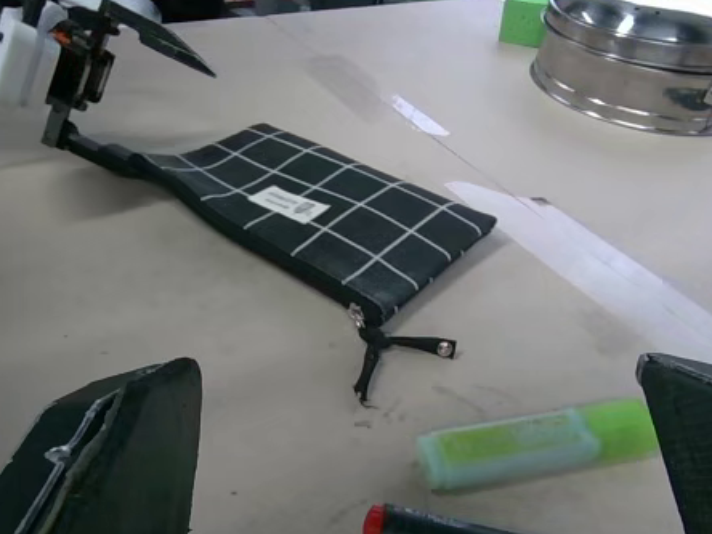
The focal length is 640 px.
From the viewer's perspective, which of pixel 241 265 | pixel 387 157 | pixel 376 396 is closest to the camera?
pixel 376 396

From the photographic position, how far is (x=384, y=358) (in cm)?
30.0

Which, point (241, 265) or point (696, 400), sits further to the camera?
point (241, 265)

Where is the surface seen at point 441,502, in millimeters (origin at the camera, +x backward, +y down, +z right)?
(-237, 91, 33)

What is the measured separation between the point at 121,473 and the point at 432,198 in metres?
0.352

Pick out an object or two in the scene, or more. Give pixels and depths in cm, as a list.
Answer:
- steel pot (659, 29): 52.7 cm

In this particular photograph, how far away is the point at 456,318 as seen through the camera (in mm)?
327

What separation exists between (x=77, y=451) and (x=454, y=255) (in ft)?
1.006

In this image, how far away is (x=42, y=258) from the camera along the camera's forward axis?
13.67 inches

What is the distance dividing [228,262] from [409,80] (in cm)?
31.6

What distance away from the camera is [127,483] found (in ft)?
0.227

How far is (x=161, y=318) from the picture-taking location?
314 millimetres

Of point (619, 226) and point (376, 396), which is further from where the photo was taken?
point (619, 226)

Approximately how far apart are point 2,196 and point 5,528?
39.5cm

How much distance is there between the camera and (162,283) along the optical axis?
337mm

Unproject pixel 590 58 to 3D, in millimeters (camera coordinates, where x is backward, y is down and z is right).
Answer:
(-558, -179, 203)

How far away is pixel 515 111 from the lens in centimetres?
55.4

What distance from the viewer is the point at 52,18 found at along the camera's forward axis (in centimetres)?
36.2
